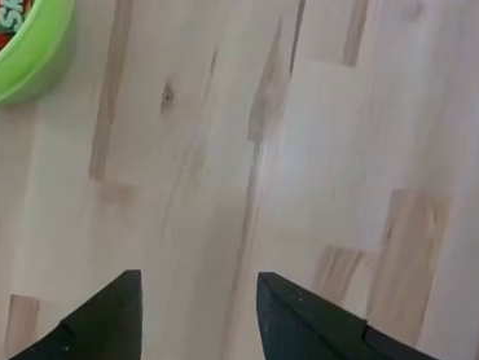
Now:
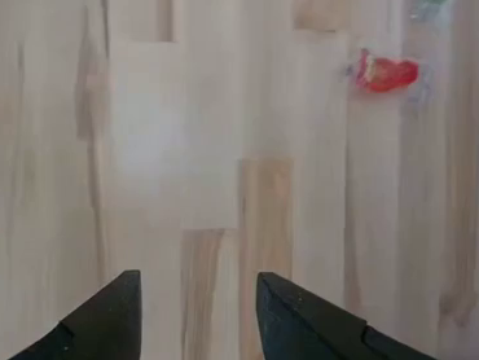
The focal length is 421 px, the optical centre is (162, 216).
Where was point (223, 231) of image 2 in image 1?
[363, 253]
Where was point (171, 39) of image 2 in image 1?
[354, 64]
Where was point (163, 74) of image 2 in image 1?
[339, 95]
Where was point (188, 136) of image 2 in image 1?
[349, 157]
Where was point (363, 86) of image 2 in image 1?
out of view
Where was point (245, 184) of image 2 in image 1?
[396, 214]
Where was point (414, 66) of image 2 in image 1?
out of view
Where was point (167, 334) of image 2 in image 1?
hidden
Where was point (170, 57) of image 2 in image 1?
[349, 80]
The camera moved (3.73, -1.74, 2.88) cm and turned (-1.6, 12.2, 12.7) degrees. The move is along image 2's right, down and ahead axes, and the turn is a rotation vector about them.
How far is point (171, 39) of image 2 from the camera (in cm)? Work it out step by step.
Match in image 1: (354, 64)
Lens distortion: small
With the camera's turn undone = (354, 64) rotated by (1.6, -12.2, -12.7) degrees = (220, 33)
Disparity in x = 220 - 171 = 49 px
Pixels from centre = 220 - 162 = 58 px
Depth = (focal length × move right - pixels from centre × move ahead) / disparity = (421 × 3.73 - 58 × 2.88) / 49 = (1570.33 - 167.04) / 49 = 1403.29 / 49 = 28.6 cm
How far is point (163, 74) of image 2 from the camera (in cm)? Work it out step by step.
Match in image 1: (339, 95)
Lens distortion: small
With the camera's turn undone = (339, 95) rotated by (1.6, -12.2, -12.7) degrees = (213, 65)
Disparity in x = 213 - 163 = 50 px
Pixels from centre = 213 - 162 = 51 px
Depth = (focal length × move right - pixels from centre × move ahead) / disparity = (421 × 3.73 - 51 × 2.88) / 50 = (1570.33 - 146.88) / 50 = 1423.45 / 50 = 28.5 cm
